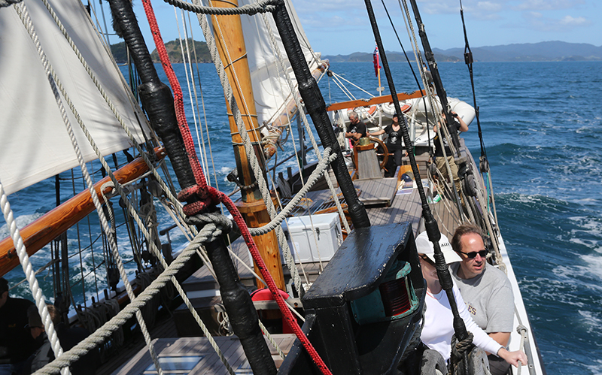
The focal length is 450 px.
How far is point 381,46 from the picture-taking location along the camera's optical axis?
245 cm

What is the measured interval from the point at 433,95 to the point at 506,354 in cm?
435

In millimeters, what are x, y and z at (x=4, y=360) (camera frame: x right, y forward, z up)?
(-2210, 3365, -1292)

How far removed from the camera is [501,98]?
43594 millimetres

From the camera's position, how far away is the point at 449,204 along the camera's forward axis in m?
7.57

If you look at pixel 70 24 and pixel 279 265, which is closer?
pixel 70 24

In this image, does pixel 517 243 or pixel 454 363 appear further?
pixel 517 243

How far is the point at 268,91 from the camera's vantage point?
26.7ft

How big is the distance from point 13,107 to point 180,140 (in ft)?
4.88

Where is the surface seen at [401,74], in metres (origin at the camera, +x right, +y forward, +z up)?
(17.17, 77.06, 19.29)

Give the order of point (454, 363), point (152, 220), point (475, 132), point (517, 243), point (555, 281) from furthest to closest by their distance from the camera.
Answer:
point (475, 132), point (517, 243), point (555, 281), point (152, 220), point (454, 363)

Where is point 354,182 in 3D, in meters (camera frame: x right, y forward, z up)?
(0.91, 7.64, 0.09)

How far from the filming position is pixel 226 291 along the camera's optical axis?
1361 mm

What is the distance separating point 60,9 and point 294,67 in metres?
1.64

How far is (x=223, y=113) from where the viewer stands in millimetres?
32500

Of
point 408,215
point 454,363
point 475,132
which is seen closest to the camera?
point 454,363

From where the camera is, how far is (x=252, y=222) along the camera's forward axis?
12.5 ft

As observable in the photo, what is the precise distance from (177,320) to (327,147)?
296 cm

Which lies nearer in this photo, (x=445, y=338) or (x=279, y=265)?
(x=445, y=338)

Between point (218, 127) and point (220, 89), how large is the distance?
21873 mm

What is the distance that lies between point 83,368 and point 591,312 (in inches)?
319

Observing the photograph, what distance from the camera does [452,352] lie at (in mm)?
2586

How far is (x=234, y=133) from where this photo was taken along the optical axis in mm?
3748
